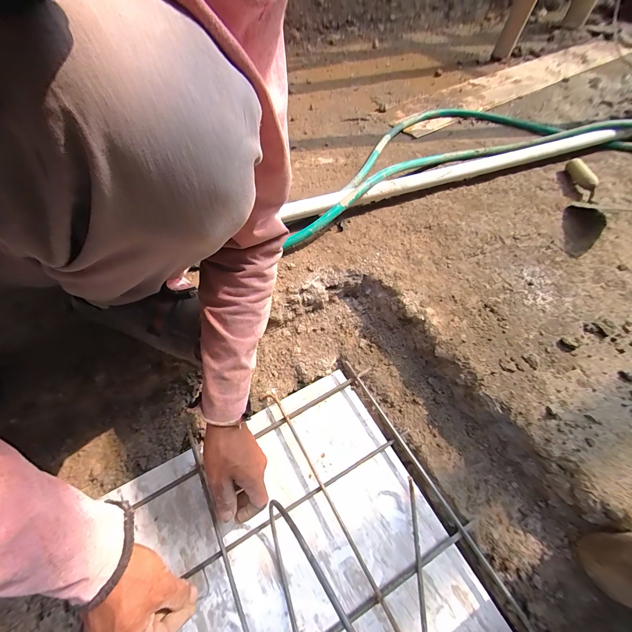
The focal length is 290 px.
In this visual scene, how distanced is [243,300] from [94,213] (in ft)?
0.663

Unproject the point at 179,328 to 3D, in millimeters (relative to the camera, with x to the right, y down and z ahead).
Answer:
(-193, 18, 402)

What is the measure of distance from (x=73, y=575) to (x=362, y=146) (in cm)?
94.5

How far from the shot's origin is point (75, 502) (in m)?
0.255

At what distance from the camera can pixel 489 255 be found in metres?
0.539

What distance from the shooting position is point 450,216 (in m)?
0.594

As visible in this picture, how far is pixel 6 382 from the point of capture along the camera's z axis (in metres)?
0.413

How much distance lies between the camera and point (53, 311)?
1.533 feet

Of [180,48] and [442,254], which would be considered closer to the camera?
[180,48]

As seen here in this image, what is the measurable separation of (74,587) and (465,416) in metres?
0.478

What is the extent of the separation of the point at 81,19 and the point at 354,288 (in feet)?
1.539

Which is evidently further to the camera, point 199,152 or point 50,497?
point 50,497

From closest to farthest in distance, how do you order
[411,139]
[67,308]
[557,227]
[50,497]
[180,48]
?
[180,48]
[50,497]
[67,308]
[557,227]
[411,139]

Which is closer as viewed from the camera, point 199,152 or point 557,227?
point 199,152

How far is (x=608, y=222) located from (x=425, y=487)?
663 millimetres

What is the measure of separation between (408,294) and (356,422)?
0.747 feet

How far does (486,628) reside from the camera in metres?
0.318

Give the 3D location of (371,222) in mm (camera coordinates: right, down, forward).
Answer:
(117, -196, 603)

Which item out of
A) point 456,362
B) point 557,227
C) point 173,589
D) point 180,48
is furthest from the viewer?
point 557,227

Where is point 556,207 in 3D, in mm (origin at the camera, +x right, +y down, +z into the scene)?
(513, -232, 610)

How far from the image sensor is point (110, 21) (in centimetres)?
9.9

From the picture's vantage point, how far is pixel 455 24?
5.248ft

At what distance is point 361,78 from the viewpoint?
3.744ft
